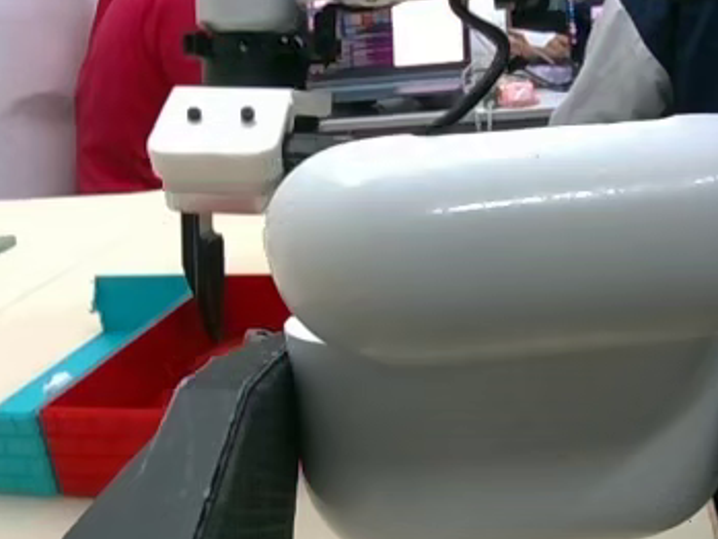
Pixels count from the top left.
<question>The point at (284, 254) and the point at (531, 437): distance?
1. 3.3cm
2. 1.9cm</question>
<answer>1.</answer>
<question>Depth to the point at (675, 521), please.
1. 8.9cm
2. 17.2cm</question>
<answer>1.</answer>
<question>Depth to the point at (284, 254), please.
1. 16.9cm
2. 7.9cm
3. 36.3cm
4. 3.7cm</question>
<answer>2.</answer>
